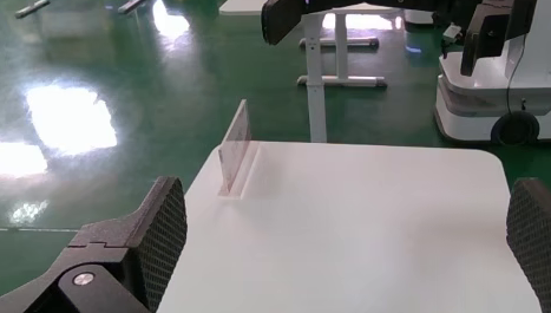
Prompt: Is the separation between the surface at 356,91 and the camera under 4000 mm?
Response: Yep

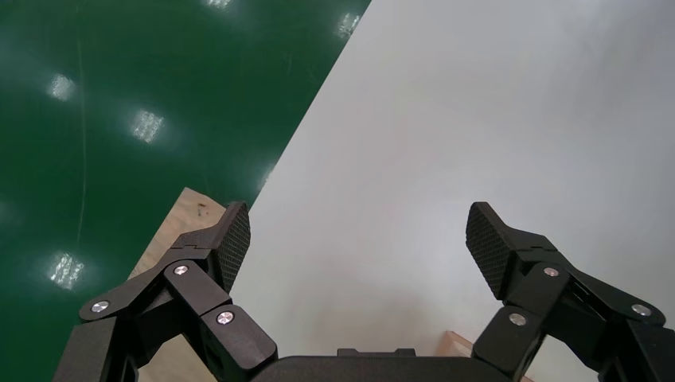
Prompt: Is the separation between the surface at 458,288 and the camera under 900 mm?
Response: Yep

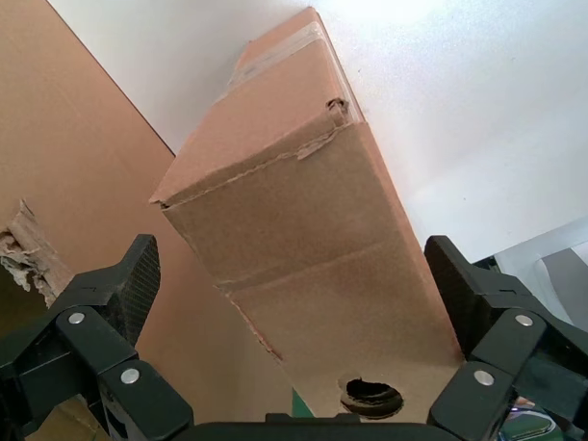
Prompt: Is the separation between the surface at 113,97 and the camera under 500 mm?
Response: Yep

